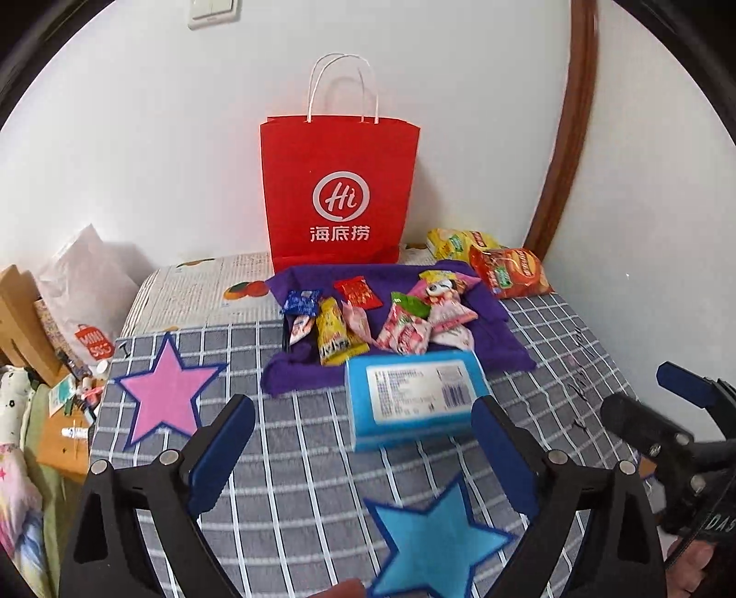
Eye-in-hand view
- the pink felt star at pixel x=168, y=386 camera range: 0.306 m
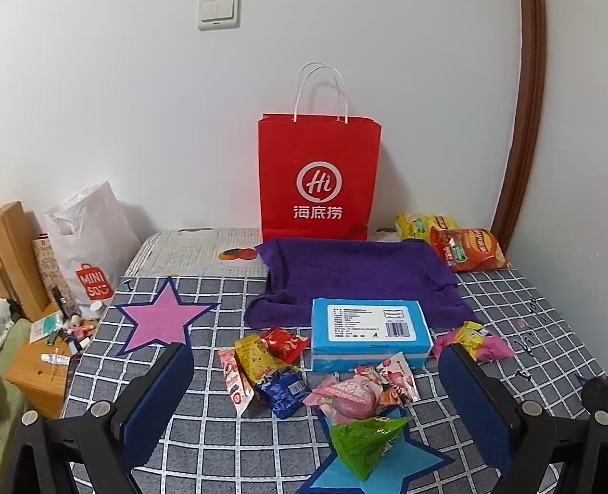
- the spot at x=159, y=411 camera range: 0.074 m
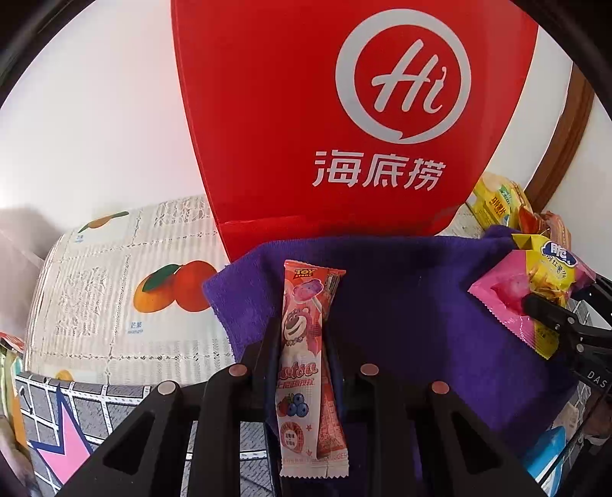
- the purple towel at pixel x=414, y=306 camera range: 0.175 m
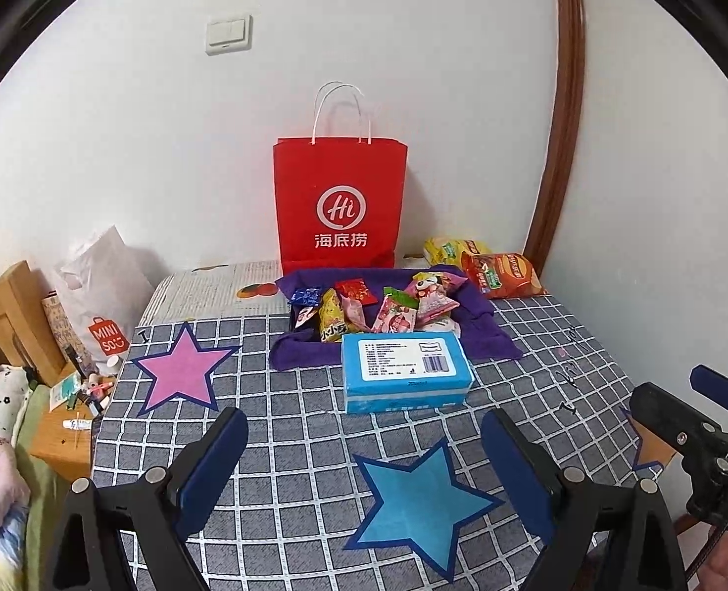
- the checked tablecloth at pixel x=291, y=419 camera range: 0.339 m
